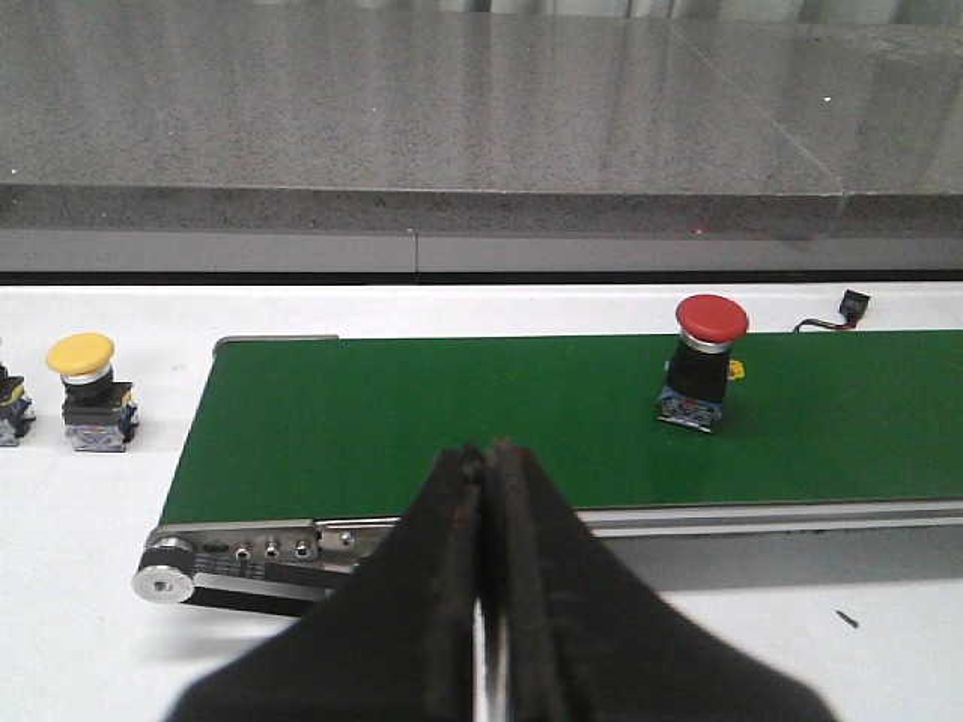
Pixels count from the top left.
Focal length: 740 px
### If a robot that mixes up left and right were told to grab the one on the right in this view, which of the red button located at (713, 319) or the yellow button located at (78, 354) would it grab?
the yellow button

### Which way, left or right in the image, would the red button located at (713, 319) be shoved if the yellow button located at (78, 354) were pushed straight into it?
right

